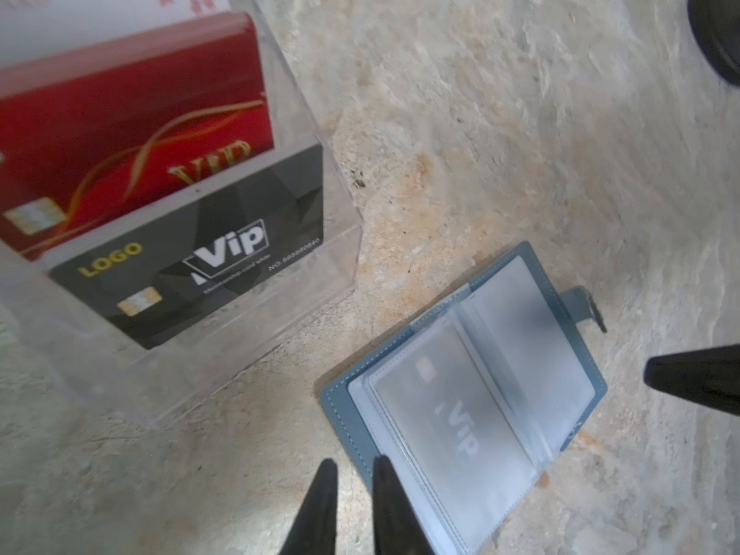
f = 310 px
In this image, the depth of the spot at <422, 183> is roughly 19.2 cm.
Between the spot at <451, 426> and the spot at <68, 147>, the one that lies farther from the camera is the spot at <451, 426>.
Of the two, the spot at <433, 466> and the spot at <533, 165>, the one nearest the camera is the spot at <433, 466>.
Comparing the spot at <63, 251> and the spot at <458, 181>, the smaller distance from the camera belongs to the spot at <63, 251>.
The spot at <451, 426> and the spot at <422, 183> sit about 12.8 cm from each other.
